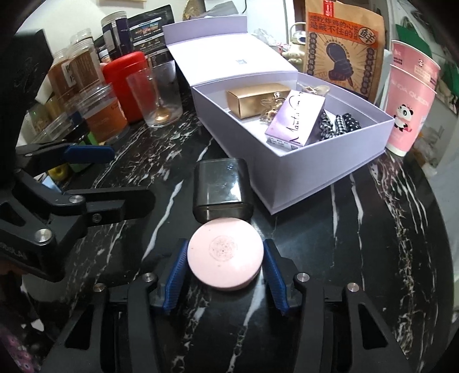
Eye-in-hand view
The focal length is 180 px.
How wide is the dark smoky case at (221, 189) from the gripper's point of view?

around 4 centimeters

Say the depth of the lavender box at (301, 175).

around 12 centimeters

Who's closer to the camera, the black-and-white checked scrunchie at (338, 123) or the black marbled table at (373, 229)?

the black marbled table

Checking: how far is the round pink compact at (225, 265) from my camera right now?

around 10 centimeters

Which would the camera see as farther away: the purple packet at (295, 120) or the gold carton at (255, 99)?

the gold carton

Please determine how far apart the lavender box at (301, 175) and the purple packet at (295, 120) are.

around 10 centimeters

